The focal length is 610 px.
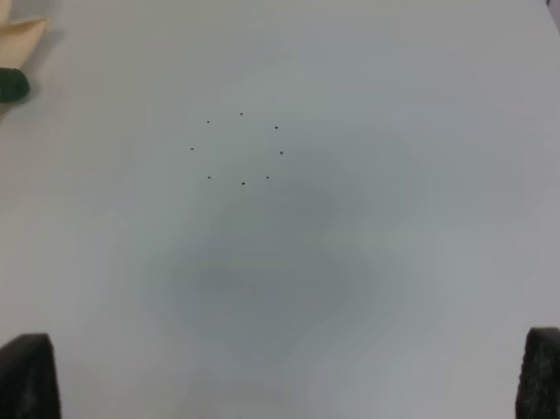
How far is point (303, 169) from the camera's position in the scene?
512 millimetres

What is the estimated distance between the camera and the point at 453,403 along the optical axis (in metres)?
0.382

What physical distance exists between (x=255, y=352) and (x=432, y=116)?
0.279 m

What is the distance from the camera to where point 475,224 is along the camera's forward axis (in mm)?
474

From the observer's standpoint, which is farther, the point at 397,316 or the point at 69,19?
the point at 69,19

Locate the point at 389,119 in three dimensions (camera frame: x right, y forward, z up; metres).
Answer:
(0.097, 0.552, 0.080)

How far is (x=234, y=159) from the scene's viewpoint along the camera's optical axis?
0.519 metres

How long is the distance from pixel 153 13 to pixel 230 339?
1.313ft

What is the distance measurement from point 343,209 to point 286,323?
4.41 inches

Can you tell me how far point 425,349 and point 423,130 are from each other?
0.701 feet

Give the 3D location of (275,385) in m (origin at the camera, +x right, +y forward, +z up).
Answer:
(-0.003, 0.387, -0.111)

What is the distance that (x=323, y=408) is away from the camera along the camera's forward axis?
0.378 m

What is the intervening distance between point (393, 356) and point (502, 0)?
17.98 inches

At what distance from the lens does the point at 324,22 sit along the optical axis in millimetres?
651

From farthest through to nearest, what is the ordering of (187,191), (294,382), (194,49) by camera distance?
(194,49) → (187,191) → (294,382)

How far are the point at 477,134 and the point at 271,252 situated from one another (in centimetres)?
21.9

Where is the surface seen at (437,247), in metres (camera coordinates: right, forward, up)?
(0.116, 0.460, -0.029)

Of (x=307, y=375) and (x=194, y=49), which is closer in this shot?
(x=307, y=375)

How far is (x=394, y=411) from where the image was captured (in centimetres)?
37.8

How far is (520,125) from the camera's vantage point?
548mm

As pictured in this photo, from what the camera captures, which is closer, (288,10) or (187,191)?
(187,191)

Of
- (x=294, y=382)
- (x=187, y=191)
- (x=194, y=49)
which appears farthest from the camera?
(x=194, y=49)

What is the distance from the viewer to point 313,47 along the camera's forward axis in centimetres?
62.2
